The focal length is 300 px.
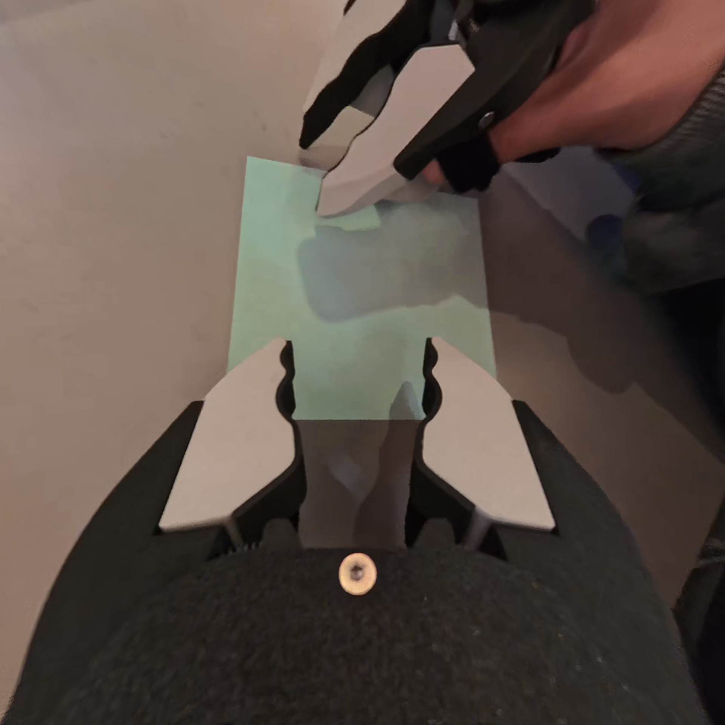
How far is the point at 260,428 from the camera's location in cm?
8.1

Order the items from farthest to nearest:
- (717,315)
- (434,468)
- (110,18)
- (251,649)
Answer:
(717,315), (110,18), (434,468), (251,649)

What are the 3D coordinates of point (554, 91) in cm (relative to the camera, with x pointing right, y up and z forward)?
(8.2, 11.5, 12.9)

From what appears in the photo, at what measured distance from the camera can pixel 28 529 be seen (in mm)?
120

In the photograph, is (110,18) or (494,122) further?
(110,18)

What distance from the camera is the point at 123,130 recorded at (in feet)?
0.541

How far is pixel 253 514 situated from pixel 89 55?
0.861 ft

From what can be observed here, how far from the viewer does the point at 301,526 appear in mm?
144

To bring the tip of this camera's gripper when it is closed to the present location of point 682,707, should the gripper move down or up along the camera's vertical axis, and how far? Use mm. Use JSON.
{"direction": "down", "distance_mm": 55}

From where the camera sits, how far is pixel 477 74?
106 millimetres

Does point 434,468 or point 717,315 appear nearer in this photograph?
point 434,468

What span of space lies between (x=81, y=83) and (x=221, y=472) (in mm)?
234

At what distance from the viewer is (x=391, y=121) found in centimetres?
12.7

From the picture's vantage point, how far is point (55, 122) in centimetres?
15.7

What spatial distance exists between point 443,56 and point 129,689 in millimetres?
181

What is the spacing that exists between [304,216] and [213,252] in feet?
0.184

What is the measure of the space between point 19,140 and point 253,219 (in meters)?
0.115

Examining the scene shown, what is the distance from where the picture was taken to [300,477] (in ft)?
0.240

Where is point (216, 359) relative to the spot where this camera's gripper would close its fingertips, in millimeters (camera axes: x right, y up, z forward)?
(-71, -8, 8)

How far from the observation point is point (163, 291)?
152 millimetres

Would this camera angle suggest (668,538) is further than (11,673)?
Yes

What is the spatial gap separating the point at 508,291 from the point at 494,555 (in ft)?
0.595

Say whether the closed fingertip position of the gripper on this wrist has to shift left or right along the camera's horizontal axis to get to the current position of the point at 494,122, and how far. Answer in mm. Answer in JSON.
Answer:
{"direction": "right", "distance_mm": 51}

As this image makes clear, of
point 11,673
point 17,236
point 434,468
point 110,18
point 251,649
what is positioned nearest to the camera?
point 251,649

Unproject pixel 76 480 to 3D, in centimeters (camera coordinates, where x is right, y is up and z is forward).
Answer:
(-12.0, -5.0, 12.7)

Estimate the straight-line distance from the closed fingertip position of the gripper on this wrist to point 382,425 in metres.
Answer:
0.050

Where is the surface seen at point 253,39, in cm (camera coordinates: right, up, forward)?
(-7.1, 21.1, 19.8)
